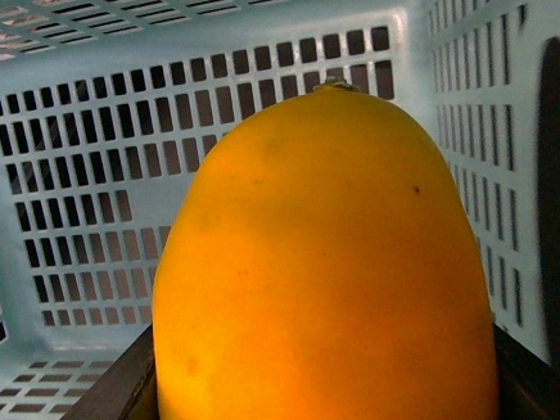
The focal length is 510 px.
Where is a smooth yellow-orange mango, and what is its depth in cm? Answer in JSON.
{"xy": [328, 311], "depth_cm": 6.9}
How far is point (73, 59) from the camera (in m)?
0.320
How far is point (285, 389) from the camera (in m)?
0.068
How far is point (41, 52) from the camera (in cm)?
31.7
